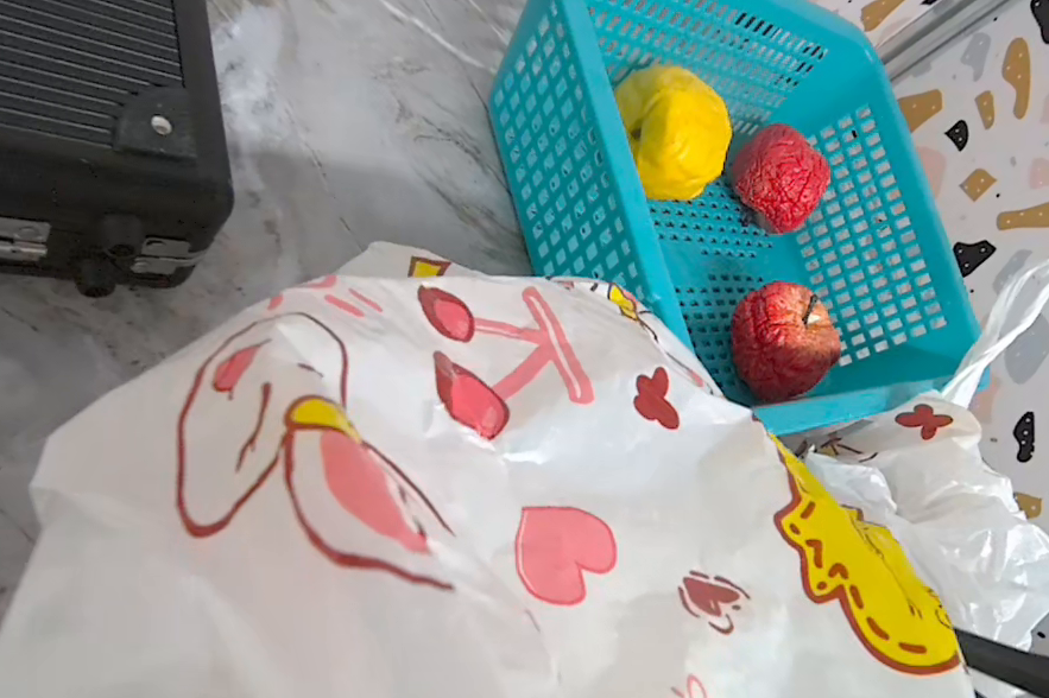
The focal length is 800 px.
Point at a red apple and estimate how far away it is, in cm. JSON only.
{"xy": [785, 329], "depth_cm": 49.0}
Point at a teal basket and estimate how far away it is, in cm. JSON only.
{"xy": [634, 2], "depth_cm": 43.8}
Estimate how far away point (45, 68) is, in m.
0.235
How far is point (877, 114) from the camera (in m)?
0.573
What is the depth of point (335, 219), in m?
0.361
